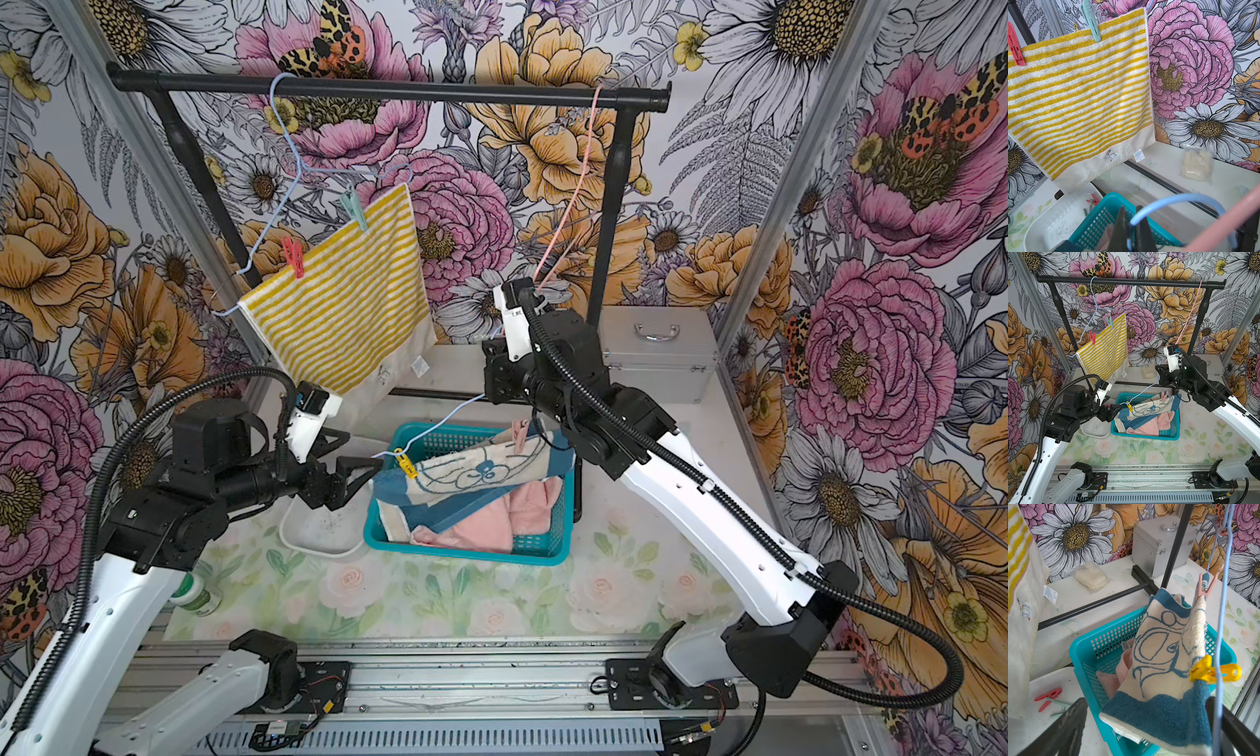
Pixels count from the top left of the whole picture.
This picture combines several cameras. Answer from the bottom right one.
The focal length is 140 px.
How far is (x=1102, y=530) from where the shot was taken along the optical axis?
570 millimetres

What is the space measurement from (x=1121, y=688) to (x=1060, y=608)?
383 mm

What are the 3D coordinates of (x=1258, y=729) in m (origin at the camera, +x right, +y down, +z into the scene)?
(0.342, 0.254, 0.358)

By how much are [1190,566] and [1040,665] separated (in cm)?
76.0

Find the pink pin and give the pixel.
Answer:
(1205, 593)

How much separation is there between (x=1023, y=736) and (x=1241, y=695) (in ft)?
1.845

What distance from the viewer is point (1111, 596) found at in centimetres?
52.0

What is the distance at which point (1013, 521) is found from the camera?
0.858ft

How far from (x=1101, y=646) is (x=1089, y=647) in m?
0.036

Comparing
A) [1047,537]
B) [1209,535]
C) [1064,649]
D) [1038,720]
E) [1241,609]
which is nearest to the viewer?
[1038,720]

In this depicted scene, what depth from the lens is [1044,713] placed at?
351mm

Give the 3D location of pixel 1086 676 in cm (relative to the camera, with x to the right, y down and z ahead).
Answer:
(-9.6, 8.8, 30.5)

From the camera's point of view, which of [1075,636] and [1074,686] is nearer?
[1074,686]

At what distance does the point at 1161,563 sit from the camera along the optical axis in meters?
0.597

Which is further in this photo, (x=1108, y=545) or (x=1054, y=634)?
(x=1108, y=545)

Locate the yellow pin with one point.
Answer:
[1212,672]

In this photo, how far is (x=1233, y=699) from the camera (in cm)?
39.7

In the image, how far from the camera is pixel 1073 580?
592mm

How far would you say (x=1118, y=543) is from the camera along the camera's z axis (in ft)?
2.147
